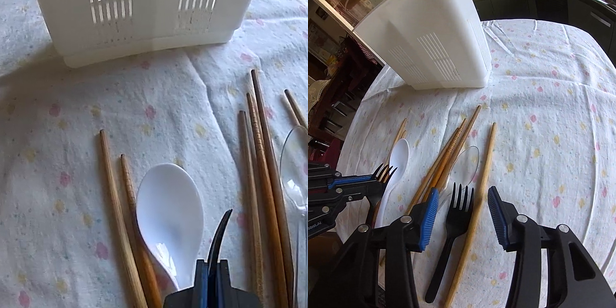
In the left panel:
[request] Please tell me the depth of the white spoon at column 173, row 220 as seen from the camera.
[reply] 6.1 inches
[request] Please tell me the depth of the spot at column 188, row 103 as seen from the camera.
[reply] 7.4 inches
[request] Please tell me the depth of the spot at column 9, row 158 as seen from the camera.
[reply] 7.0 inches
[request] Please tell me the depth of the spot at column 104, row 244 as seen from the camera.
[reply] 6.2 inches
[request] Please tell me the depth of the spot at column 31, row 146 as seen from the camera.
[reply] 7.1 inches
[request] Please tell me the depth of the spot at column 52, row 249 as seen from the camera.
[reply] 6.1 inches
